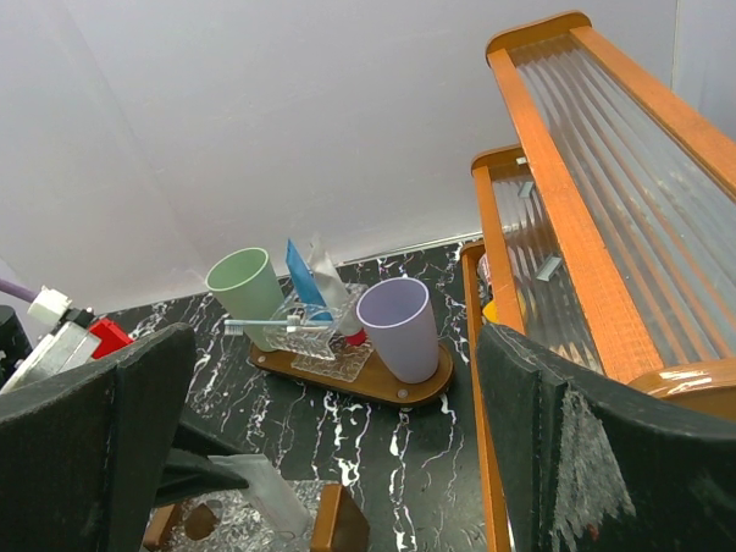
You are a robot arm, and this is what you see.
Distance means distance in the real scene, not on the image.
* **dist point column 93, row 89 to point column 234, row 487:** 66.1 centimeters
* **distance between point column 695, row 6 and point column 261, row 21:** 53.1 centimeters
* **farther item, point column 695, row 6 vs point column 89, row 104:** point column 89, row 104
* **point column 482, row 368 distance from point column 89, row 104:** 81.3 centimeters
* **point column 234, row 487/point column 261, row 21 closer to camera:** point column 234, row 487
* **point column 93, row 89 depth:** 72.4 centimeters
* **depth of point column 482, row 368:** 14.3 centimeters
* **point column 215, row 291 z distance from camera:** 59.5 centimeters
